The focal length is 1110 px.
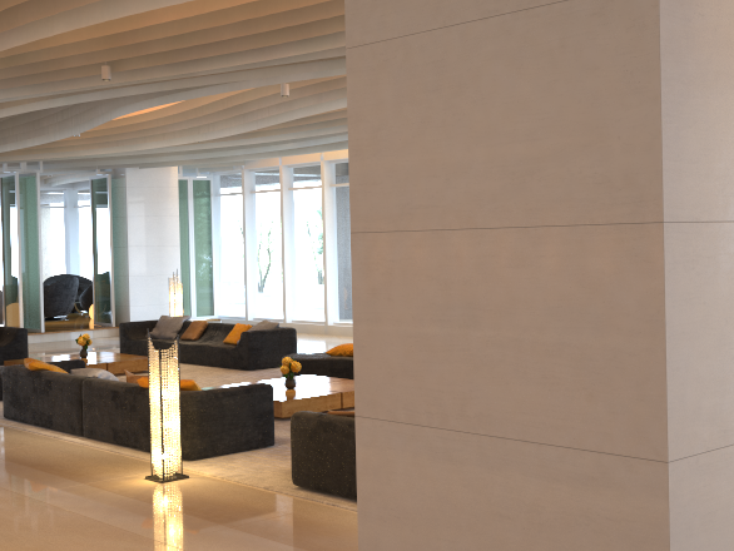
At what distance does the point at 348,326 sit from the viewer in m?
21.9

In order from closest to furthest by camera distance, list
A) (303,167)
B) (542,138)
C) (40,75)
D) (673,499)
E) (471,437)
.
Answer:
(673,499) → (542,138) → (471,437) → (40,75) → (303,167)

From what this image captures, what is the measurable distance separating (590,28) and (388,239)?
3.30 ft

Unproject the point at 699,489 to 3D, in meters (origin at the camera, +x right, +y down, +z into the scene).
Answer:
(0.90, 0.57, 2.96)

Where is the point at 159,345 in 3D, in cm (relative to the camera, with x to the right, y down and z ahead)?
(-333, 112, 1801)

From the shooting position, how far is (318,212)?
22.8 meters

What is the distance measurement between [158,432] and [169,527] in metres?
1.57

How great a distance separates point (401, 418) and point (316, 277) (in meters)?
19.3

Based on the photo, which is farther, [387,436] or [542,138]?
[387,436]

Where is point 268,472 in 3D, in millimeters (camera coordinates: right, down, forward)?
(-786, 1581, 8961)

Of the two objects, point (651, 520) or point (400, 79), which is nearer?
point (651, 520)

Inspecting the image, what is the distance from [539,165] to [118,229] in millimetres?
21240

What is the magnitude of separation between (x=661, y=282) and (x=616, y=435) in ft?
1.45

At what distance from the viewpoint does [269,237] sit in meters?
24.1

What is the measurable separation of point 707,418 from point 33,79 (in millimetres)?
10104

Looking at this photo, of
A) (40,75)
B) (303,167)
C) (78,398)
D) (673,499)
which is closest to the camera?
(673,499)

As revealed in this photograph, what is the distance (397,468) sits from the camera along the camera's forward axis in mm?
3653

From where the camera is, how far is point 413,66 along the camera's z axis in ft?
11.6

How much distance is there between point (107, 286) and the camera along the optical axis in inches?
931

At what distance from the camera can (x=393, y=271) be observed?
3.63m

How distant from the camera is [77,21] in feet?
27.6

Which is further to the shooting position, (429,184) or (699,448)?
(429,184)

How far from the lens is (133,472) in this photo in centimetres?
920
